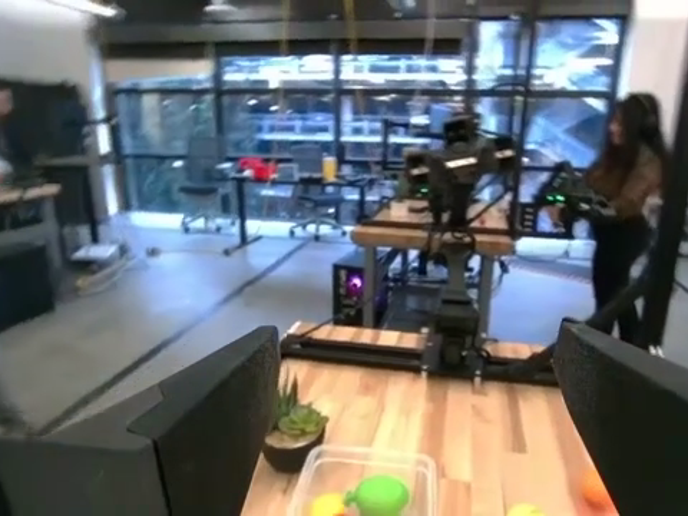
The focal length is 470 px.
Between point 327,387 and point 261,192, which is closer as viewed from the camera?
point 327,387

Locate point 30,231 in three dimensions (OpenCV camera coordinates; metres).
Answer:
(-2.310, -0.196, 3.549)

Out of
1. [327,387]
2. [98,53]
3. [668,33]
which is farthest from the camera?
[98,53]

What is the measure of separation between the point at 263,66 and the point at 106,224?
2401 millimetres

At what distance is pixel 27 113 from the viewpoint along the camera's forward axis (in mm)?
3961

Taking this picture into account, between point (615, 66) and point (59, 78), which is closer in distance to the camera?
point (615, 66)

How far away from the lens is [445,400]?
2.843ft

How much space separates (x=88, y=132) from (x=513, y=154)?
4579 mm

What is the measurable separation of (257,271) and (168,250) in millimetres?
1250

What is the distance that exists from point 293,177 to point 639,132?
136.97 inches

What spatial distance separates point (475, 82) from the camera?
4.490 metres

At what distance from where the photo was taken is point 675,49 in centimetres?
407.9

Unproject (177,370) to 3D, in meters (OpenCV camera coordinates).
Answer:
(-0.948, 0.642, 2.694)

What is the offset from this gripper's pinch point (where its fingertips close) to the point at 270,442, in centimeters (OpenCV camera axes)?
(-12.2, 24.4, 55.9)

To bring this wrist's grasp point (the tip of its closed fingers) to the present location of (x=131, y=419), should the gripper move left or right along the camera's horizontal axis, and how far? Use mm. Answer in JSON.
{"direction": "left", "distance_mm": 46}

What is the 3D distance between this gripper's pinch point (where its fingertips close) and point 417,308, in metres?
2.975

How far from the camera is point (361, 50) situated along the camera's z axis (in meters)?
4.623

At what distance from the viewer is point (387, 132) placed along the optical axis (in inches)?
186.63

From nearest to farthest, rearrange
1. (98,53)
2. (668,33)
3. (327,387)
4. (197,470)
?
(197,470)
(327,387)
(668,33)
(98,53)

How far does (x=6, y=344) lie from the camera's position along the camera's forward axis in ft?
9.856

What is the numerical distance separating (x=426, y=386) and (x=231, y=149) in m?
4.571

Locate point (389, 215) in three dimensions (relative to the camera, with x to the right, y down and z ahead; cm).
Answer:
(25.5, -23.6, 258.9)

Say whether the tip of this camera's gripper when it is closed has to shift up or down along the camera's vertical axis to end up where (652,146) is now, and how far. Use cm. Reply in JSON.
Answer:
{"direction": "up", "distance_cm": 53.7}

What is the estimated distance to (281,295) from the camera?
379.7 cm

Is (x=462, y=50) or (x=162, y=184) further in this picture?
(x=162, y=184)

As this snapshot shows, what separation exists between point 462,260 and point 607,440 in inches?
37.71

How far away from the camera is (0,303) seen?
3138 millimetres
